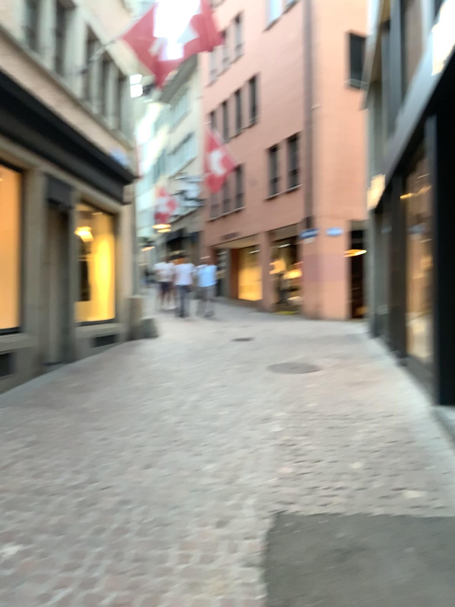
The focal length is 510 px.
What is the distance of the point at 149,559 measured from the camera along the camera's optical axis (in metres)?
2.34

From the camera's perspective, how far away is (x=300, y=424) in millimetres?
4371

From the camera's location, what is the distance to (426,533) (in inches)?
99.9

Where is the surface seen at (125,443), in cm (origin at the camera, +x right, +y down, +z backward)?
(-78, 114, -395)

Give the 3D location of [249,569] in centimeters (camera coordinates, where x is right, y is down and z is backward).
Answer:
(10, 120, -225)

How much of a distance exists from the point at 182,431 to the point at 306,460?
1.15 meters

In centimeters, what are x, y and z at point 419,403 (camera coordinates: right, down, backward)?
(182, 100, -480)

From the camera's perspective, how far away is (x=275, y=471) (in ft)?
11.0

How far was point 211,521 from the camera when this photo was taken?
8.80ft

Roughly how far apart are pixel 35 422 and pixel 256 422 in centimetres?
195

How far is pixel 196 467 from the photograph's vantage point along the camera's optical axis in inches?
136

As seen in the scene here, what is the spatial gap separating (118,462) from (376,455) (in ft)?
5.96

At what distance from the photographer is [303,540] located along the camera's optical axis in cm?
249

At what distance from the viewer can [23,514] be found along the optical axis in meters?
2.83

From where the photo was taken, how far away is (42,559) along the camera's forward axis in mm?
2375
